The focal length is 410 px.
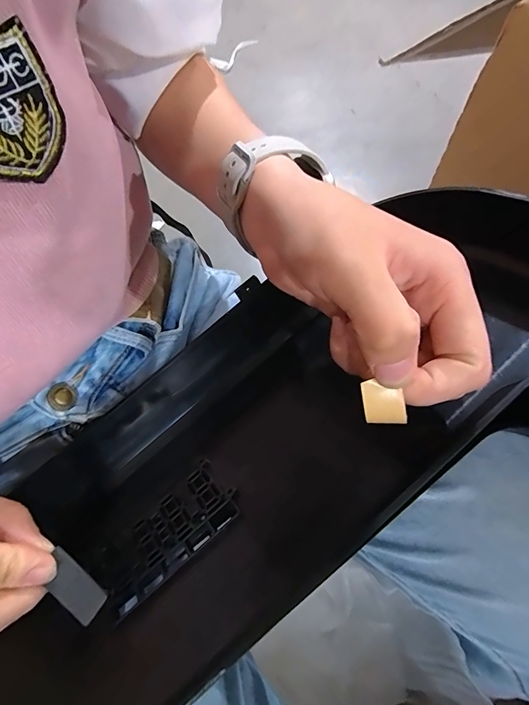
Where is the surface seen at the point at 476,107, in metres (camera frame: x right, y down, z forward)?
(0.168, -0.194, 0.321)

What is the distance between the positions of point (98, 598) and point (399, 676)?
0.348 meters

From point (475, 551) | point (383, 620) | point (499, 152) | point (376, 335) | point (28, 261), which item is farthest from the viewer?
point (383, 620)

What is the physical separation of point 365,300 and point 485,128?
10.99 inches

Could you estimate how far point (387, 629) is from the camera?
393mm

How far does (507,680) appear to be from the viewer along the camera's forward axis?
0.218 meters

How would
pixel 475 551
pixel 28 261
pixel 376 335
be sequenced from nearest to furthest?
pixel 376 335 → pixel 28 261 → pixel 475 551

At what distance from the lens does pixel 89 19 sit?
0.204m

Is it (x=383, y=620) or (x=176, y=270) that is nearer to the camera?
(x=176, y=270)

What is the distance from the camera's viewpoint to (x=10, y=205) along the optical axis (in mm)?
161

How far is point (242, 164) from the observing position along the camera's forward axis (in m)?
0.195

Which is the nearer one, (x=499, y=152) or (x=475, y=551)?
(x=475, y=551)

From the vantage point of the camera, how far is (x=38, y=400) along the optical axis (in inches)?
9.52

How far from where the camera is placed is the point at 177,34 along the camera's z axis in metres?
0.227

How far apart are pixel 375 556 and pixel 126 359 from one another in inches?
8.04

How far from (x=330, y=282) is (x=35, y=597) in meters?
0.187

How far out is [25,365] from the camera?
0.203m

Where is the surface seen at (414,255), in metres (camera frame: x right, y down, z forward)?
(0.057, -0.037, 0.155)

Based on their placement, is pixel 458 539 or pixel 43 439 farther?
pixel 43 439

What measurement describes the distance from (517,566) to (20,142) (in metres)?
0.278

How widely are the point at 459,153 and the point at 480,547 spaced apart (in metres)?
0.314

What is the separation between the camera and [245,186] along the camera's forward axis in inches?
7.60

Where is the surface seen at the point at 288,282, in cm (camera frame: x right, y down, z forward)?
(1.1, -3.3, 19.4)
